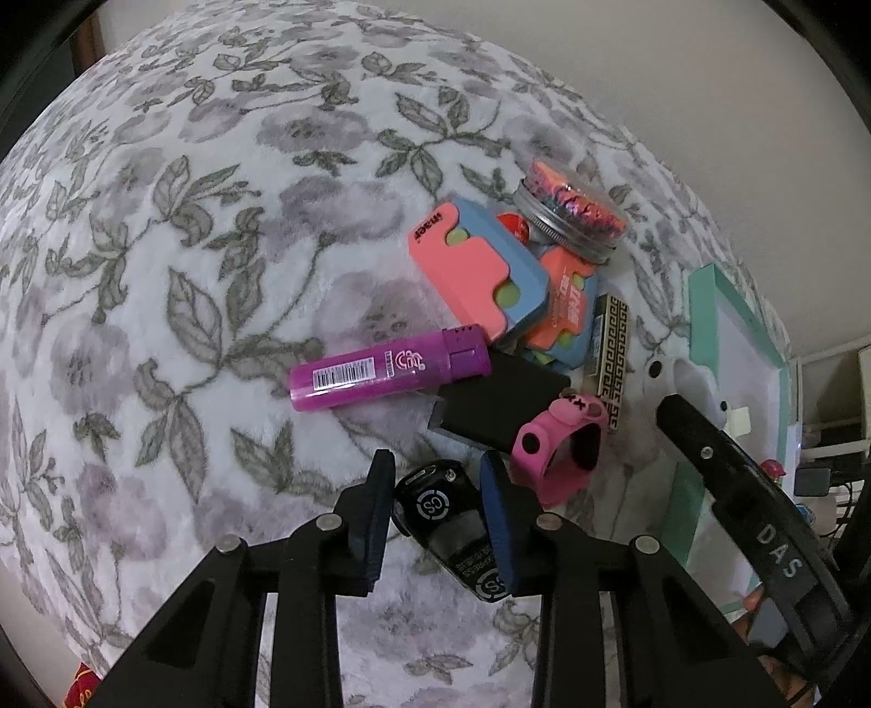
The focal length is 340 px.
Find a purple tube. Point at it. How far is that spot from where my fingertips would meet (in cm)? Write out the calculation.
Where the fingertips would meet: pixel (433, 461), depth ≈ 13.1 cm
Purple tube: pixel (440, 357), depth ≈ 11.9 cm
Ahead = object depth - fingertip depth = 11.9 - 13.1 = -1.2 cm
Right of the fingertips ≈ 0.2 cm
Down from the fingertips ≈ -4.1 cm
Distance = sqrt(ahead^2 + right^2 + down^2) = sqrt((-1.2)^2 + 0.2^2 + (-4.1)^2) = 4.3 cm
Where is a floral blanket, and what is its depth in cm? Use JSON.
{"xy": [210, 209], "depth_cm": 13.3}
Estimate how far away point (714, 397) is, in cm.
13.4
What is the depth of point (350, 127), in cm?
16.5
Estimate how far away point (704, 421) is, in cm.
10.6
